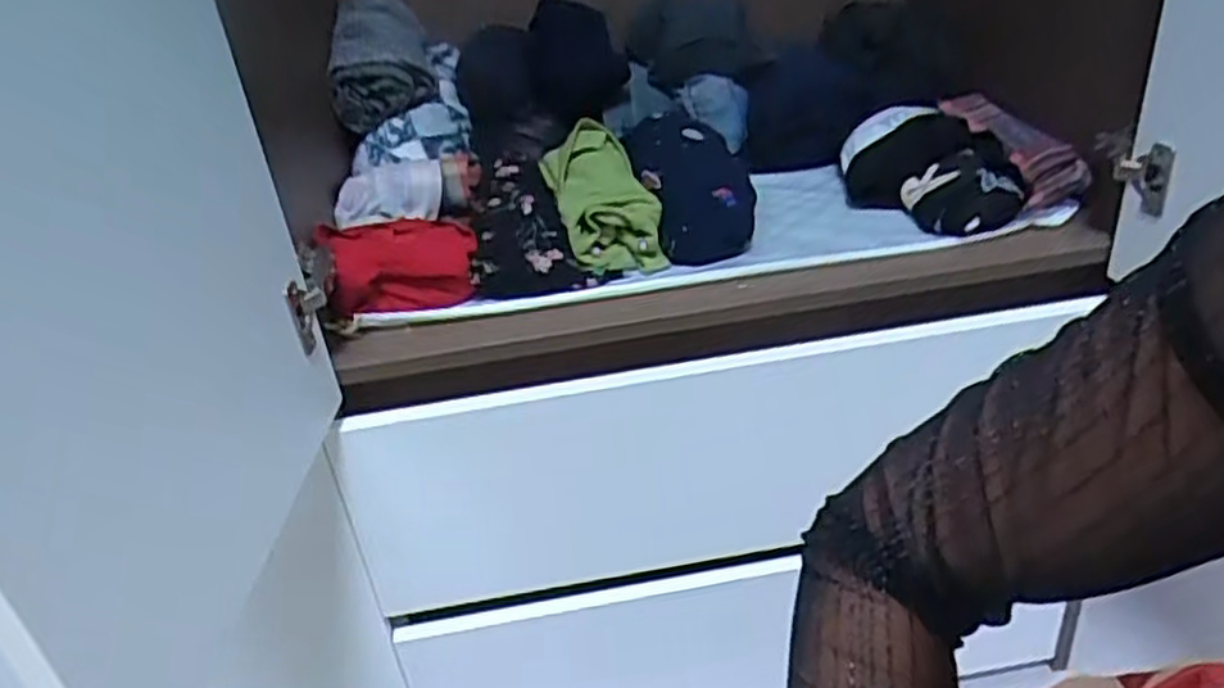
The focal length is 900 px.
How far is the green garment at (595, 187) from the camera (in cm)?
89.6
